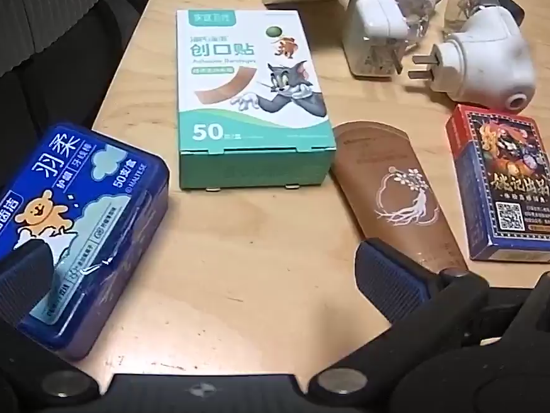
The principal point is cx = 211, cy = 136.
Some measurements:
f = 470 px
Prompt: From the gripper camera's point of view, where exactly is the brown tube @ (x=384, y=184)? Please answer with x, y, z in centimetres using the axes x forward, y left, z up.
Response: (20.6, -8.2, -2.2)

